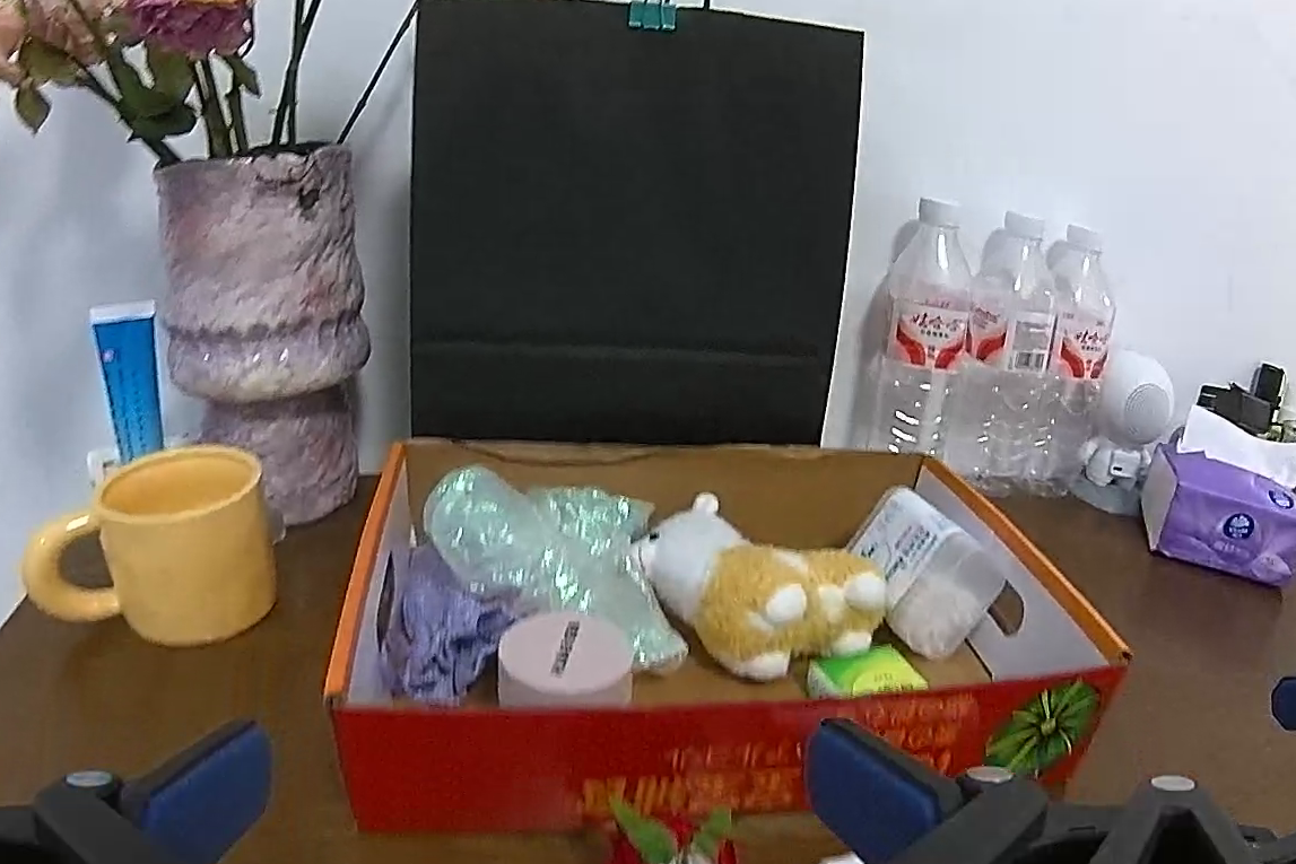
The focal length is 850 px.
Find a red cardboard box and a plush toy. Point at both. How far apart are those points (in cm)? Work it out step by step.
Red cardboard box: pixel (702, 736), depth: about 28.8 cm
Plush toy: pixel (764, 609), depth: about 37.3 cm
Offset in the image plane: about 5.7 cm
Depth offset = 37.3 - 28.8 = 8.5 cm
Distance = sqrt(offset in the image plane^2 + depth offset^2) = sqrt(5.7^2 + 8.5^2) = 10.2 cm
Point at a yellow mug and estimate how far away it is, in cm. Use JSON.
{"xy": [181, 522], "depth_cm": 38.5}
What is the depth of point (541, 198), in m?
0.44
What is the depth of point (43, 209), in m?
0.53
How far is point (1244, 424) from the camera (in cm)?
57.7
